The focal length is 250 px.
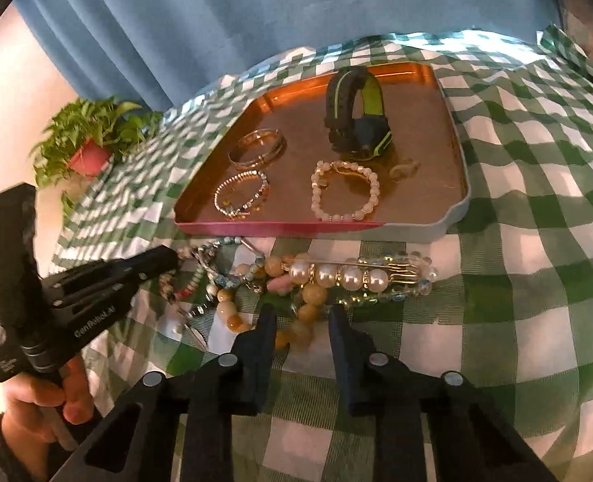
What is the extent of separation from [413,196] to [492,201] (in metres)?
0.054

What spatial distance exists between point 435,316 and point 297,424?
3.39 inches

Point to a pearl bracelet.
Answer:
(345, 192)

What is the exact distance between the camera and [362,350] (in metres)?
0.083

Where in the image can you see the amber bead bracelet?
(304, 296)

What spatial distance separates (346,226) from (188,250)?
13.8cm

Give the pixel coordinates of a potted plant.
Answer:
(90, 144)

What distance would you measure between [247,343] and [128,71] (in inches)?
30.15

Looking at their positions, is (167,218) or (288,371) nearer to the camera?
(288,371)

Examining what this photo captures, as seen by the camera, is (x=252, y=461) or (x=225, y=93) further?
(x=225, y=93)

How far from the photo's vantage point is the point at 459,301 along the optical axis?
0.102m

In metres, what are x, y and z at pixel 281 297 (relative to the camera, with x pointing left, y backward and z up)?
(0.009, -0.147, -0.033)

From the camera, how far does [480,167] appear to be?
137 mm

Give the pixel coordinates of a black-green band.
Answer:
[357,115]

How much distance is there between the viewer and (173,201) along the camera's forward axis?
26.9 cm

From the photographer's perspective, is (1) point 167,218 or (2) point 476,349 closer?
(2) point 476,349

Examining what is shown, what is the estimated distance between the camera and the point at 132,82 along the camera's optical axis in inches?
19.22

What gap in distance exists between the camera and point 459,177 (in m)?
0.140

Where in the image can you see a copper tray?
(454, 140)

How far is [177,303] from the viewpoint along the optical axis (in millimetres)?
179

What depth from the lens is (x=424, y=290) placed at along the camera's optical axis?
4.46 inches

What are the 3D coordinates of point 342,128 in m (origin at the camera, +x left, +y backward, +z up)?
(-0.032, -0.163, 0.079)
